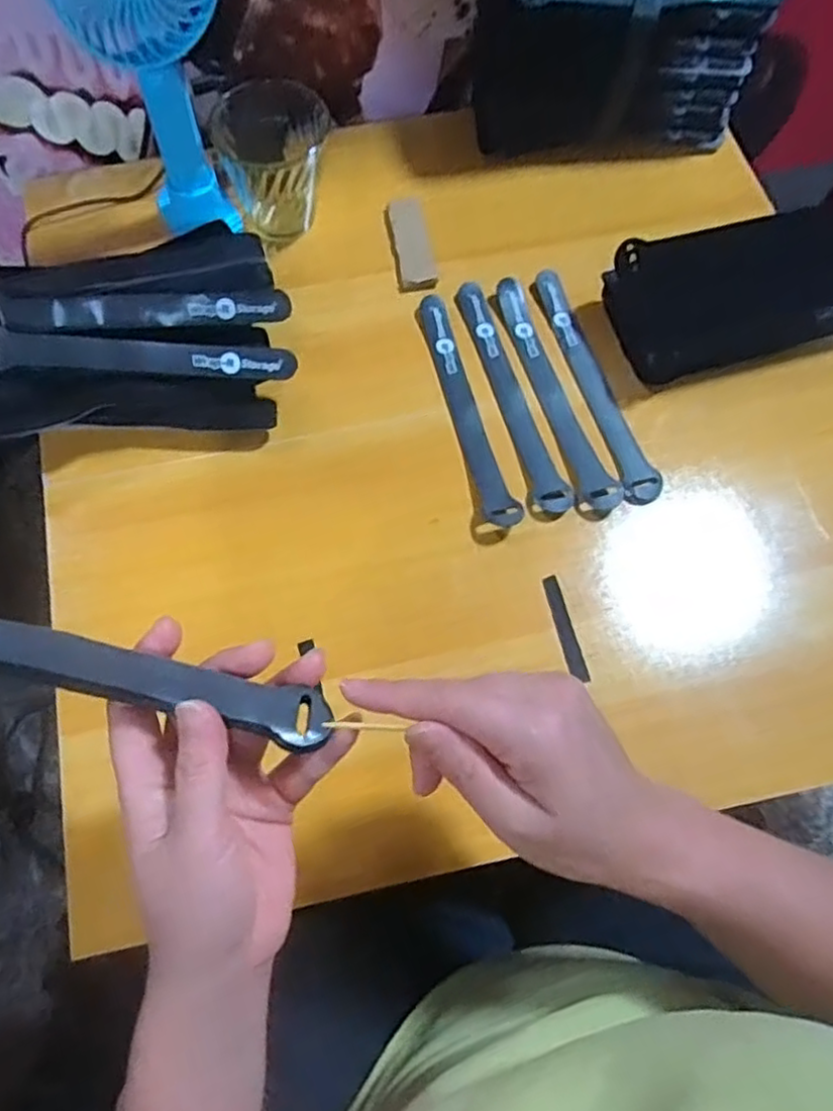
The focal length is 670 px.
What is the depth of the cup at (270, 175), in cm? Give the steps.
Edges: (269, 80), (269, 249)
Physical size: about 13.3 cm
Size in pixels = 249 - 80 = 169 px
Depth = focal length * physical size / size in pixels = 670 * 13.3 / 169 = 52.7 cm
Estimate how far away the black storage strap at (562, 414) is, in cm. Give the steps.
Edges: (496, 289), (608, 513)
Physical size: about 17.9 cm
Size in pixels = sqrt((608 - 496)^2 + (513 - 289)^2) = 250 px
Depth = focal length * physical size / size in pixels = 670 * 17.9 / 250 = 48.0 cm
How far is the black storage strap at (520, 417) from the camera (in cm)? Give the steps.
Edges: (458, 289), (560, 516)
Physical size: about 17.9 cm
Size in pixels = sqrt((560 - 458)^2 + (516 - 289)^2) = 249 px
Depth = focal length * physical size / size in pixels = 670 * 17.9 / 249 = 48.2 cm
